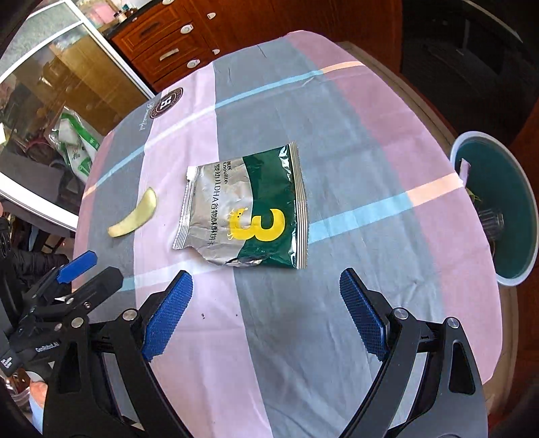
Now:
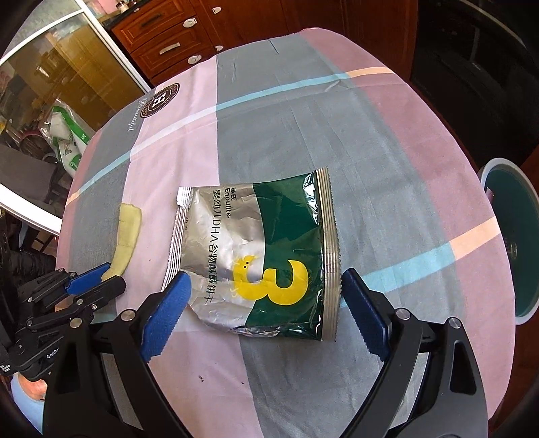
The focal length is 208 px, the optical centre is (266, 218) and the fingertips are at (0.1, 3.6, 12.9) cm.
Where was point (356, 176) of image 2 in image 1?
[323, 147]
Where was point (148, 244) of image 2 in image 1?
[163, 213]
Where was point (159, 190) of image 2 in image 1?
[172, 171]
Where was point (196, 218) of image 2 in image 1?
[201, 187]
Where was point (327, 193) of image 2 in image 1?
[297, 159]
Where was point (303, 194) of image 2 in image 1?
[279, 161]
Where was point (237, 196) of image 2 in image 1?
[231, 167]
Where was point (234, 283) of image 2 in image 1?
[230, 230]
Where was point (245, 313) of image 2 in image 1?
[237, 249]
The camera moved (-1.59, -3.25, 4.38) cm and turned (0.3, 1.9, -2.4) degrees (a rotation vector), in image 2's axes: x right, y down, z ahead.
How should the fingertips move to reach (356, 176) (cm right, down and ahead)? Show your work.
In image 1: (323, 147)
Lens distortion: small
Corrected for the turn = (323, 147) rotated by (-0.3, -1.9, 2.4) degrees = (318, 151)
Shift in x = 318 - 356 = -38 px
Pixels from centre = 318 - 266 = 52 px
Depth = (focal length * move right - pixels from centre * move ahead) / shift = (208 * (-1.59) - 52 * 4.38) / (-38) = (-330.72 - 227.76) / (-38) = -558.48 / (-38) = 14.7 cm
Right of the camera ≈ 6.9 cm
Down from the camera ≈ -3.2 cm
Offset = (right, down, depth) - fingertips = (6.9, -3.2, 14.7) - (0.1, 3.6, 12.9) = (6.8, -6.8, 1.8) cm
Between the fingers? no
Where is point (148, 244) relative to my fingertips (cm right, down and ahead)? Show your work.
In image 1: (163, 213)
Lens distortion: too large to triangulate
Depth ≈ 16.2 cm
Right of the camera ≈ -10.5 cm
Down from the camera ≈ 2.3 cm
Offset = (right, down, depth) - fingertips = (-10.5, 2.3, 16.2) - (0.1, 3.6, 12.9) = (-10.6, -1.3, 3.3) cm
Between the fingers? no
